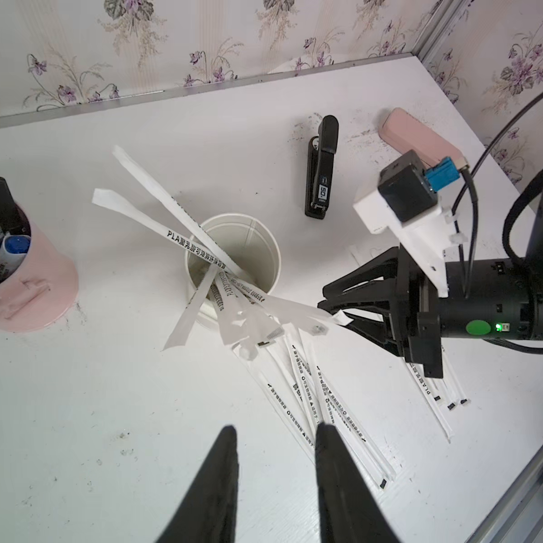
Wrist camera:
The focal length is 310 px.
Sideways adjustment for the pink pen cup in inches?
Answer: left: 8.9 in
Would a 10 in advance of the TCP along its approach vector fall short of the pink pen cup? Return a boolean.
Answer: false
